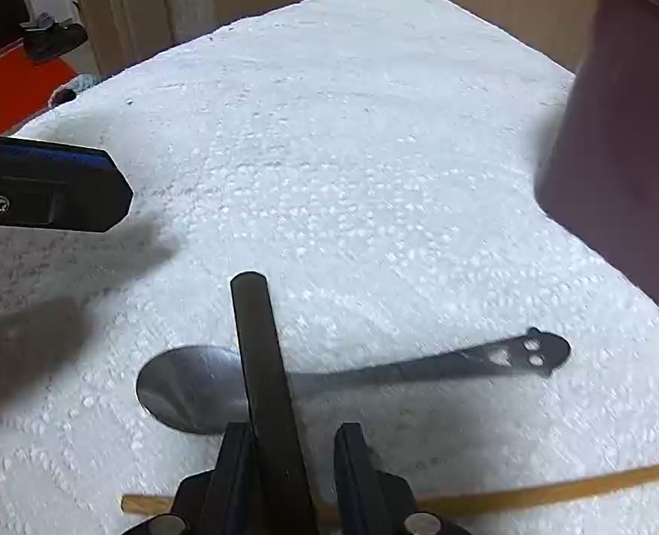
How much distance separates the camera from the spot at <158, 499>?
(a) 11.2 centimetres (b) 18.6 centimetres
(a) 11.2 centimetres
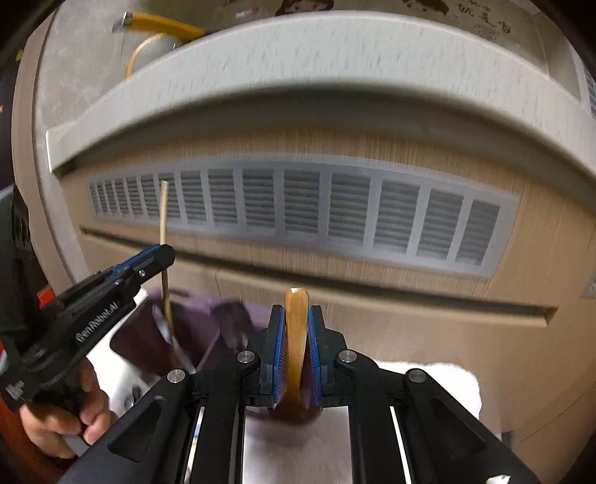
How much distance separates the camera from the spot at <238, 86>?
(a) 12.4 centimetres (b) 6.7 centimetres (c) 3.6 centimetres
(a) 12.4 centimetres
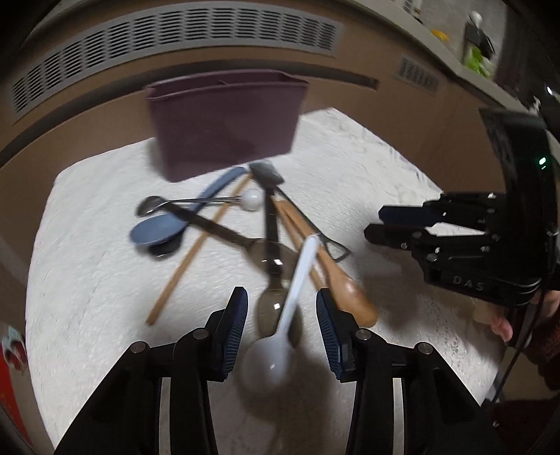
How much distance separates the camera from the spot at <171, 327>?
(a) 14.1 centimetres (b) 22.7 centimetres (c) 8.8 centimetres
(a) 14.1 centimetres
